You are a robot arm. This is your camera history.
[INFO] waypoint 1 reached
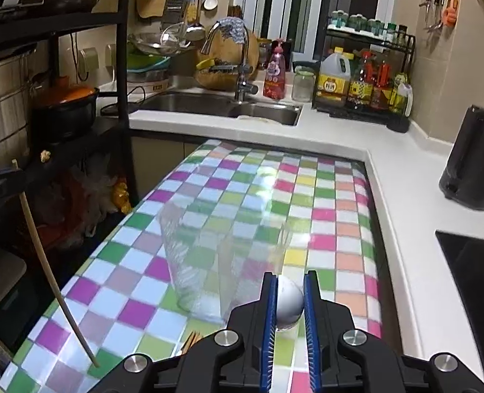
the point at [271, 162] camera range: 80 centimeters
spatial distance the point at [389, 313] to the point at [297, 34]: 134 centimeters
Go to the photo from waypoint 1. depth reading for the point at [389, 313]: 39 centimeters
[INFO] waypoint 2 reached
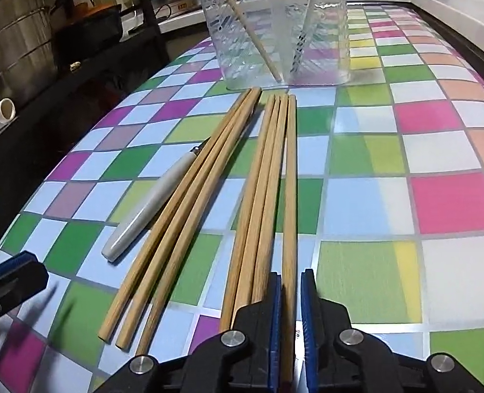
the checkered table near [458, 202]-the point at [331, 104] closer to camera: the checkered table near [458, 202]
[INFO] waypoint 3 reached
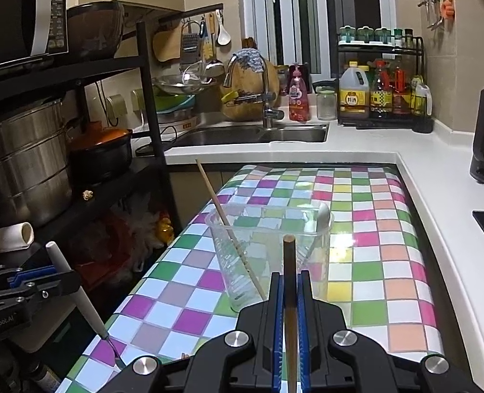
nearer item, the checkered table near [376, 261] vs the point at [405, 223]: the checkered table near [376, 261]
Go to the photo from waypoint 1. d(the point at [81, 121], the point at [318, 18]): 113 centimeters
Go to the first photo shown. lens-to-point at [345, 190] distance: 70 centimeters
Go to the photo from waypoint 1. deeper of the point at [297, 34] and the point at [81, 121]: the point at [297, 34]
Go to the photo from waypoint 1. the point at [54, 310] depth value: 36 centimeters
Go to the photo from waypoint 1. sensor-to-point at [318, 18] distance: 121 centimeters
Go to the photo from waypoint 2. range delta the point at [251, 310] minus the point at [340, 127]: -12 centimeters
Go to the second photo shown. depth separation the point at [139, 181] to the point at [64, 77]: 38 centimeters
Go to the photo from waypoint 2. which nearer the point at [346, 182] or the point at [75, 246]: the point at [346, 182]
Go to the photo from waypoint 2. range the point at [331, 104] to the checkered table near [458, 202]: 15 centimeters
